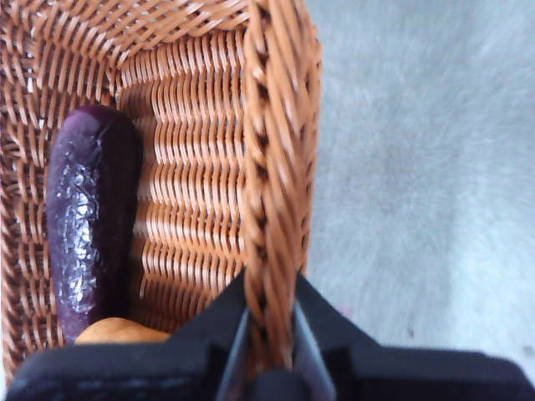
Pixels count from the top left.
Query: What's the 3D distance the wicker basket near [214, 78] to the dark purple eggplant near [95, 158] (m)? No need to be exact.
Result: about 0.07 meters
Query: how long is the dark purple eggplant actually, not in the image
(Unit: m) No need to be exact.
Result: about 0.11 meters
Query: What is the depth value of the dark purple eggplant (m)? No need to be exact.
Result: about 0.18 meters
